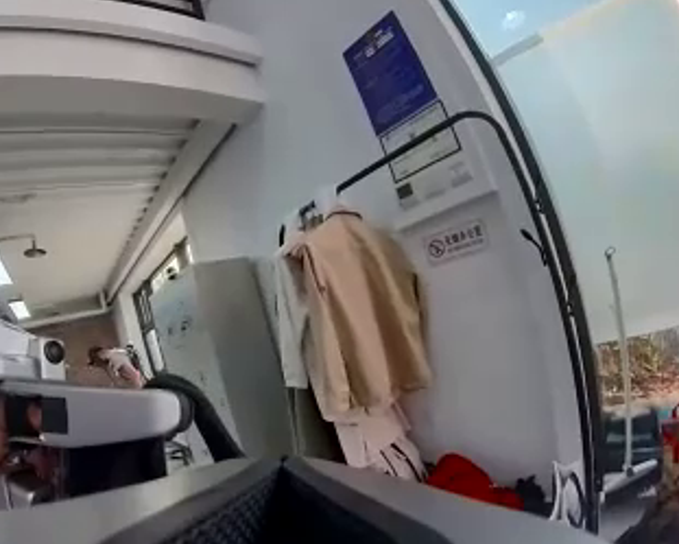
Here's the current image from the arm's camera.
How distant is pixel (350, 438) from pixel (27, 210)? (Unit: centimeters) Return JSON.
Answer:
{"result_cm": 318}
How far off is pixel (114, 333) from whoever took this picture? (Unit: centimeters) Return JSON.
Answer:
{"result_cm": 474}
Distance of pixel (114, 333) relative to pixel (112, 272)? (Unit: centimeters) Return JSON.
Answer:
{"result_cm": 110}
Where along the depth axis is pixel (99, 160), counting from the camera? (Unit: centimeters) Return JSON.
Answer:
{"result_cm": 209}
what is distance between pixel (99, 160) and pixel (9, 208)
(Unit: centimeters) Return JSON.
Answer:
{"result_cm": 99}
